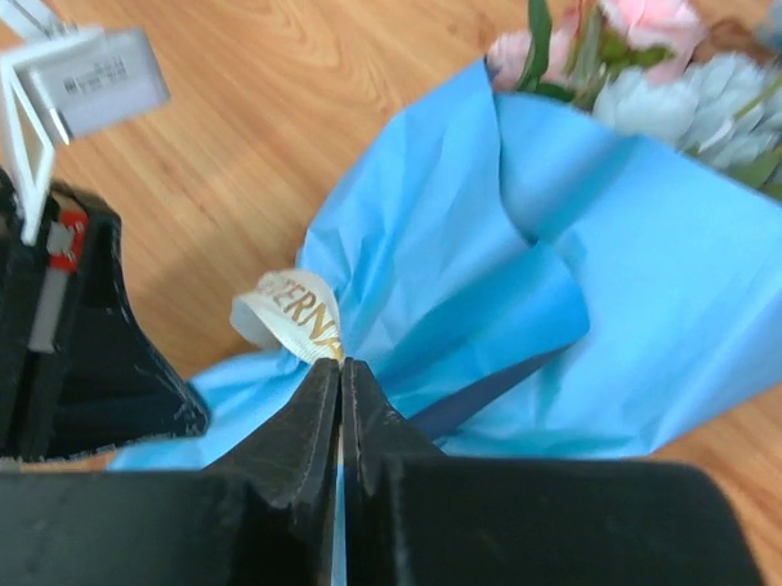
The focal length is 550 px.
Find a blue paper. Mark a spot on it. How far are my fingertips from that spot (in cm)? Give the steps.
Where the fingertips would meet: at (318, 373), depth ≈ 14.9 cm
Blue paper: at (522, 235), depth ≈ 21.7 cm
Ahead = object depth − fingertip depth = 21.7 − 14.9 = 6.8 cm
Right of the fingertips ≈ 7.7 cm
Down from the fingertips ≈ -4.6 cm
Distance = √(ahead² + right² + down²) = √(6.8² + 7.7² + (-4.6)²) = 11.3 cm
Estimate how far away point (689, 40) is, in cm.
26.1
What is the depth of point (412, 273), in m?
0.221
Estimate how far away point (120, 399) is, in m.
0.223
